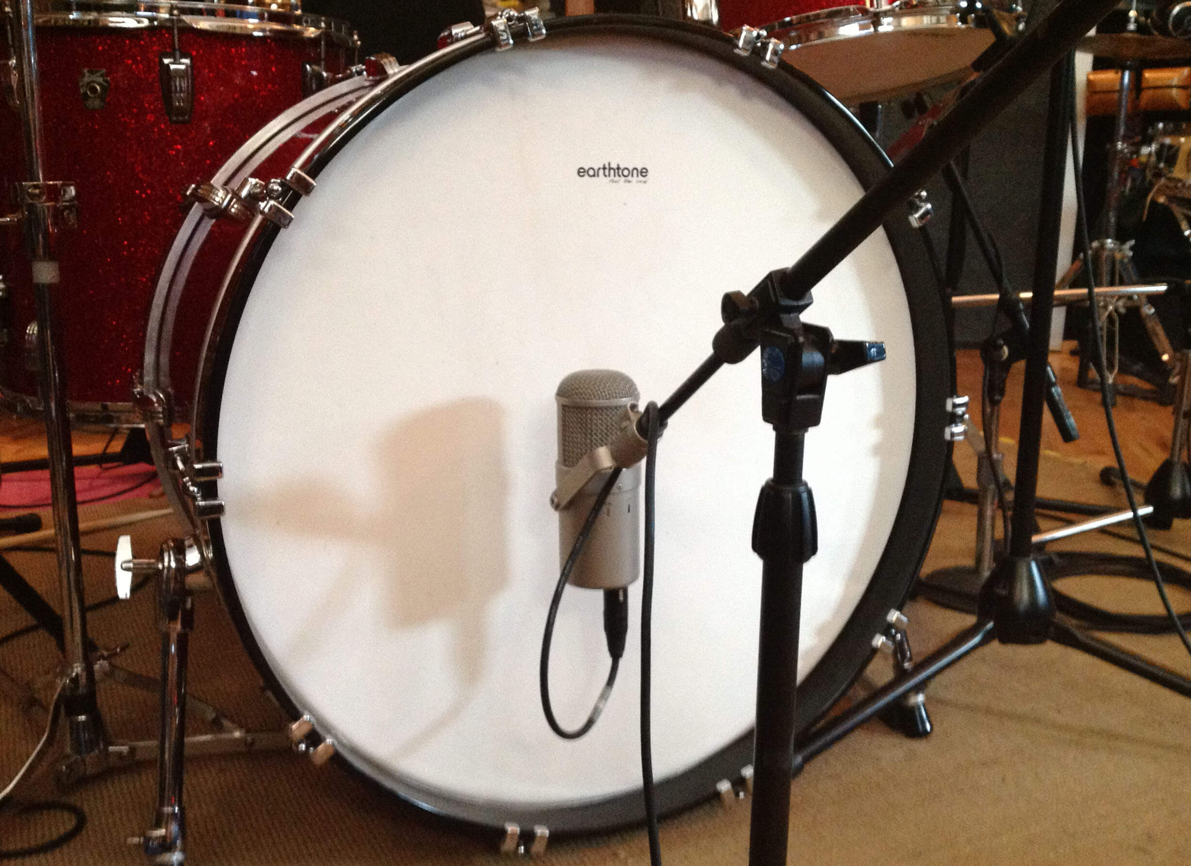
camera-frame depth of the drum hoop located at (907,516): 1141 mm
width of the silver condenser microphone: 61 mm
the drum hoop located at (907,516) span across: 605 mm
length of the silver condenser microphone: 161 mm
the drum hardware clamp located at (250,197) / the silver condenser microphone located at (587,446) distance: 291 mm
